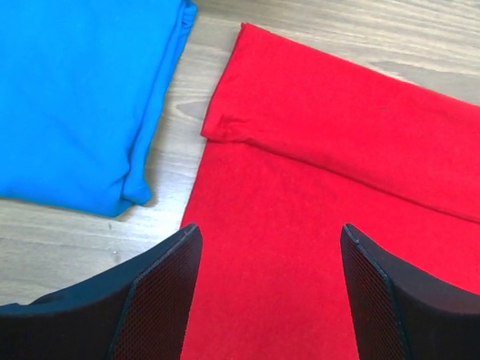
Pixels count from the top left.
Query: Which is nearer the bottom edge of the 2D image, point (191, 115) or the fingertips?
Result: The fingertips are nearer the bottom of the 2D image than point (191, 115).
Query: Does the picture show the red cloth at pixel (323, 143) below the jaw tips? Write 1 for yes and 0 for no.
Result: 0.
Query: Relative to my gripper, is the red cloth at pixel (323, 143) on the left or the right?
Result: Looks like right.
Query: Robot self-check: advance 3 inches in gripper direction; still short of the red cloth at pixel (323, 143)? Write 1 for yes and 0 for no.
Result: 1
